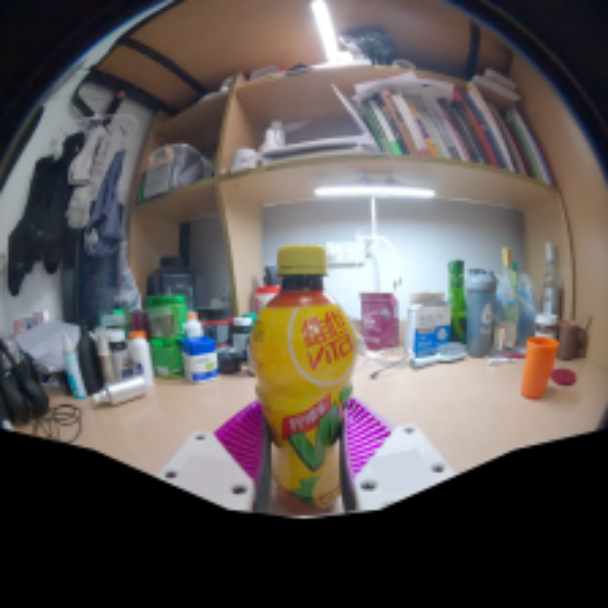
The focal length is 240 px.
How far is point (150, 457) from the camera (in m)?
0.181
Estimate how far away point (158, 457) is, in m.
0.186
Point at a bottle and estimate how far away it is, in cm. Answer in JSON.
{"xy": [302, 346], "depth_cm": 9.5}
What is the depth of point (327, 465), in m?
0.112
